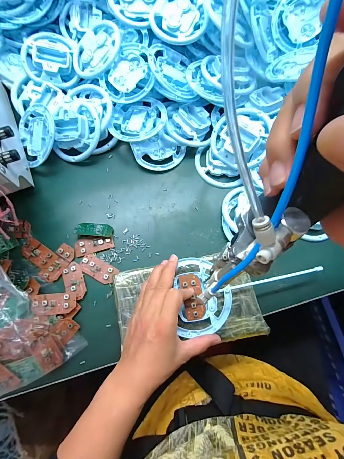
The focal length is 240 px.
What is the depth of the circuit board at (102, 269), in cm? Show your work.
Endpoints: (80, 260), (113, 279)
Physical size ~ 5.9 cm
Size in the image = sqrt((113 - 80)**2 + (279 - 260)**2) = 38 px
Depth = focal length * physical size / size in the image = 240 * 5.9 / 38 = 37.3 cm
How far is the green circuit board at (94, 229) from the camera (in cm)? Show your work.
Endpoints: (74, 229), (113, 230)
Physical size ~ 6.5 cm
Size in the image = sqrt((113 - 74)**2 + (230 - 229)**2) = 39 px
Depth = focal length * physical size / size in the image = 240 * 6.5 / 39 = 40.0 cm
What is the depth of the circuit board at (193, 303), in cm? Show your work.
Endpoints: (188, 273), (196, 320)
Physical size ~ 6.6 cm
Size in the image = sqrt((196 - 188)**2 + (320 - 273)**2) = 48 px
Depth = focal length * physical size / size in the image = 240 * 6.6 / 48 = 33.0 cm
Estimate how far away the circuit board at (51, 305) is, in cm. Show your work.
Endpoints: (32, 306), (76, 302)
Physical size ~ 6.4 cm
Size in the image = sqrt((76 - 32)**2 + (306 - 302)**2) = 44 px
Depth = focal length * physical size / size in the image = 240 * 6.4 / 44 = 34.9 cm
